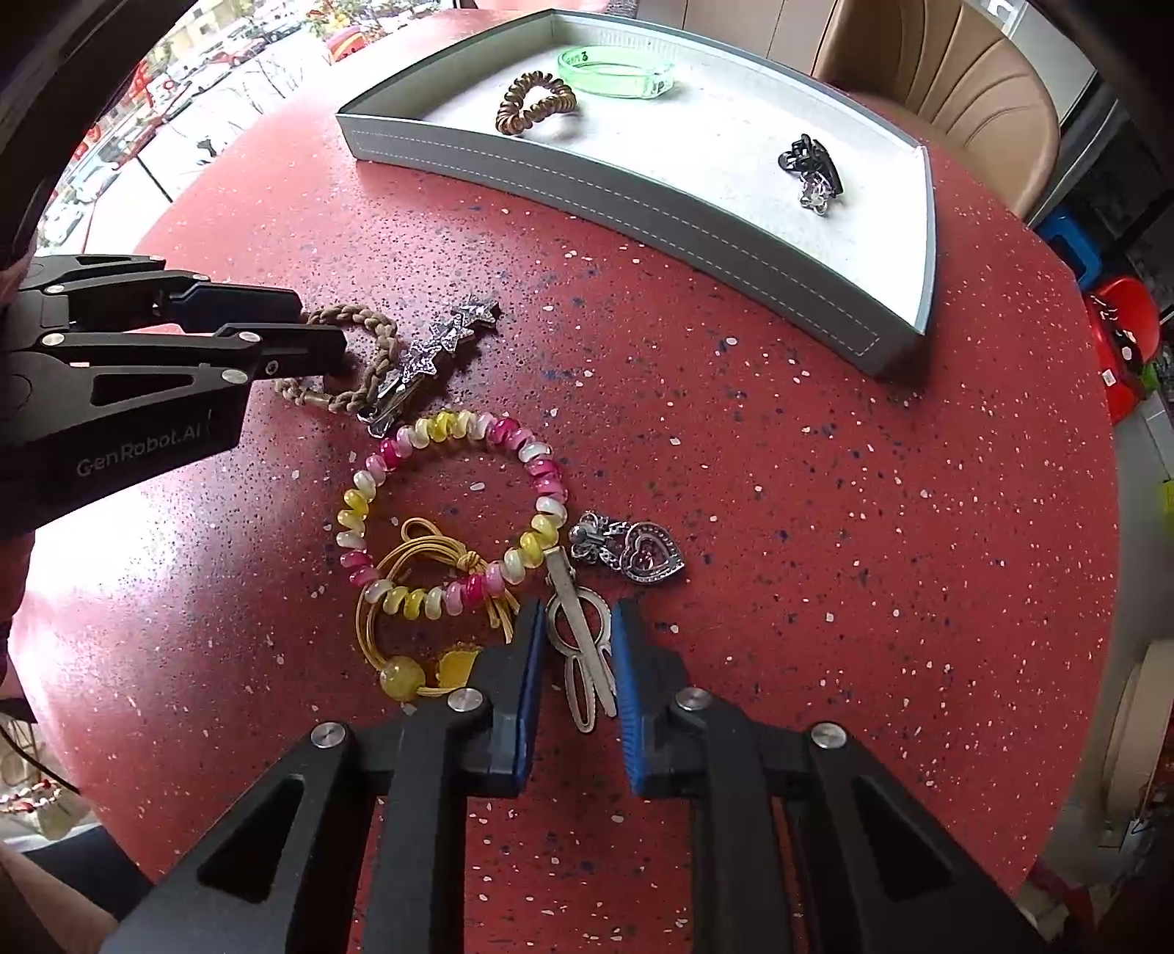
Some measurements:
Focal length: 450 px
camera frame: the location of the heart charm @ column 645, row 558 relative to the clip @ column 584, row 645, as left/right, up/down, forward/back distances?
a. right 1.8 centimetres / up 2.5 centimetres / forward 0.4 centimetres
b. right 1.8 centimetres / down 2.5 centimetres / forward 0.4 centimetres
a
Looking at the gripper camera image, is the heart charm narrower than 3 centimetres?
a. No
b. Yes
b
